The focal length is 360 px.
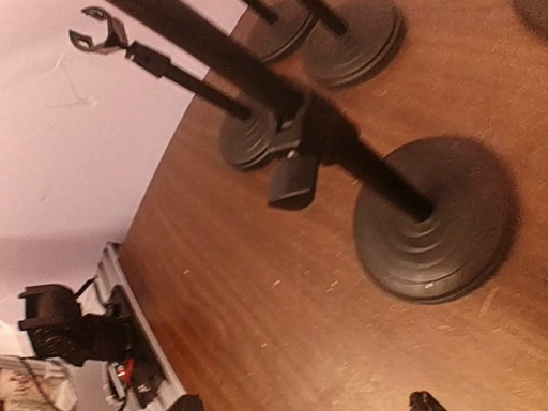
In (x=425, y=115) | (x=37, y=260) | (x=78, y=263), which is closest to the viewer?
(x=425, y=115)

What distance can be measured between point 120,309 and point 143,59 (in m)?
0.36

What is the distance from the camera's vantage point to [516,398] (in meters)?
0.15

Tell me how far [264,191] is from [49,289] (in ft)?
0.94

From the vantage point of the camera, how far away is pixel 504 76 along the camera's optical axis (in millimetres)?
212

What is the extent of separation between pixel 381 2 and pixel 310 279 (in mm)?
262

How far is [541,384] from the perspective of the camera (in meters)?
0.14

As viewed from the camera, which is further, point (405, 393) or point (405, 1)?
point (405, 1)

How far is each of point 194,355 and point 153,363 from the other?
80 millimetres

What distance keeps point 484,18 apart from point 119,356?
1.772 feet

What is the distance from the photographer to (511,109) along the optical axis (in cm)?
20.3

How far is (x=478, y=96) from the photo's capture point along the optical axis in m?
0.22

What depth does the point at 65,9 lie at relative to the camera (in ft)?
1.39

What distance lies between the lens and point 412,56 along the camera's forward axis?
276 mm

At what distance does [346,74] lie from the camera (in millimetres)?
302

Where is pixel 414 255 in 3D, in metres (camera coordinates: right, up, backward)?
(0.086, -0.030, -0.211)

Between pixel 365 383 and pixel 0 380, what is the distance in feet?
2.36

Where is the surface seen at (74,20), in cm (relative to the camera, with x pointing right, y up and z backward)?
(-29.9, 27.4, -43.8)

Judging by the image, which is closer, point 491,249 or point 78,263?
point 491,249

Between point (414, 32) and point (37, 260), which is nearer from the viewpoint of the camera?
point (414, 32)

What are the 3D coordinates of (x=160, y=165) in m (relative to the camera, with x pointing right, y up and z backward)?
(-0.176, 0.062, -0.543)

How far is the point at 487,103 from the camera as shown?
21.7cm

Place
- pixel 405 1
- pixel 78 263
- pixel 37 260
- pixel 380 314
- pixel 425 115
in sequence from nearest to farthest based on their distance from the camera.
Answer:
pixel 380 314 → pixel 425 115 → pixel 405 1 → pixel 37 260 → pixel 78 263
